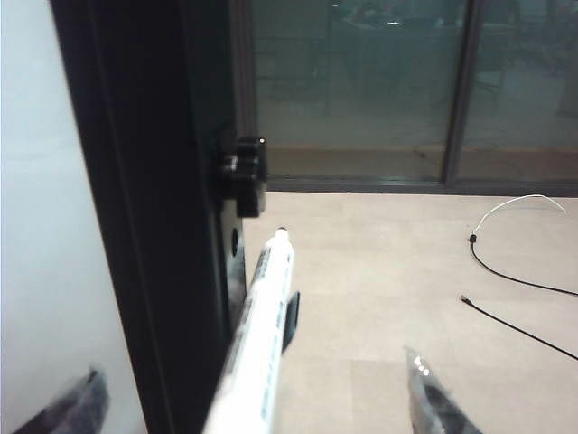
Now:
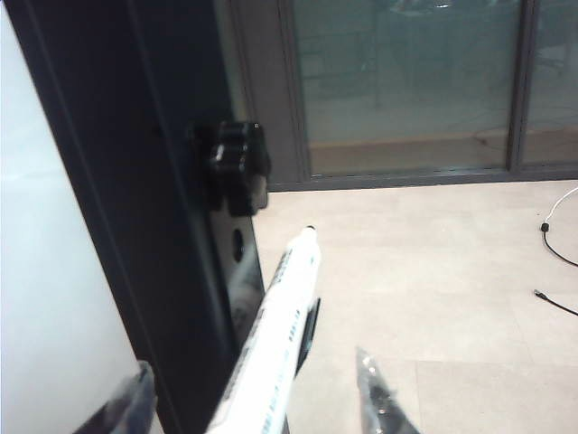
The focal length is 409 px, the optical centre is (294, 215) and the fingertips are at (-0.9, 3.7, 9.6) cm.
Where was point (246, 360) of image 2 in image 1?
[243, 342]
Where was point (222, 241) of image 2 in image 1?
[226, 238]
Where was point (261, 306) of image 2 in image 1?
[247, 297]
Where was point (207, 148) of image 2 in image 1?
[221, 157]
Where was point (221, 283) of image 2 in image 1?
[223, 274]
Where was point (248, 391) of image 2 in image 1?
[248, 368]
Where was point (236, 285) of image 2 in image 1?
[231, 277]
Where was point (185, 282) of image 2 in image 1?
[195, 272]
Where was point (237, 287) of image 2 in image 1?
[231, 279]
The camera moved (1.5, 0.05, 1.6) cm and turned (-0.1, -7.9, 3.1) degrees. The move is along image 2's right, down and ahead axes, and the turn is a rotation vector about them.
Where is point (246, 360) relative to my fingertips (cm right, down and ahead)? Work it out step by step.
In image 1: (243, 342)
Lens distortion: small
With the camera's turn undone = (243, 342) rotated by (0.1, 7.9, -3.1) degrees = (307, 341)
Shift in x = 307 - 246 = 61 px
Pixels from centre = 307 - 294 = 13 px
Depth = (focal length × move right - pixels from centre × move ahead) / shift = (409 × 1.5 - 13 × 1.6) / 61 = (613.5 - 20.8) / 61 = 592.7 / 61 = 9.7 cm
Right of the camera = (x - centre x) × depth / focal length = (246 - 294) × 9.7 / 409 = -1.1 cm
Down from the camera = (y - centre y) × depth / focal length = (360 - 215) × 9.7 / 409 = 3.4 cm
From the fingertips = (right, down, depth) - fingertips = (-1.1, 3.4, 9.7) - (-0.9, 3.7, 9.6) = (-0.2, -0.3, 0.1) cm
Is that point where the fingertips would close? yes
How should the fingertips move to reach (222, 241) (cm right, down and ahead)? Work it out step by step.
In image 1: (226, 238)
Lens distortion: small
With the camera's turn undone = (226, 238) rotated by (0.1, 7.9, -3.1) degrees = (284, 239)
Shift in x = 284 - 222 = 62 px
Pixels from centre = 284 - 294 = -10 px
Depth = (focal length × move right - pixels from centre × move ahead) / shift = (409 × 1.5 - (-10) × 1.6) / 62 = (613.5 - (-16)) / 62 = 629.5 / 62 = 10.2 cm
Right of the camera = (x - centre x) × depth / focal length = (222 - 294) × 10.2 / 409 = -1.8 cm
Down from the camera = (y - centre y) × depth / focal length = (241 - 215) × 10.2 / 409 = 0.6 cm
From the fingertips = (right, down, depth) - fingertips = (-1.8, 0.6, 10.2) - (-0.9, 3.7, 9.6) = (-0.9, -3.1, 0.6) cm
Is that point where the fingertips would close? no
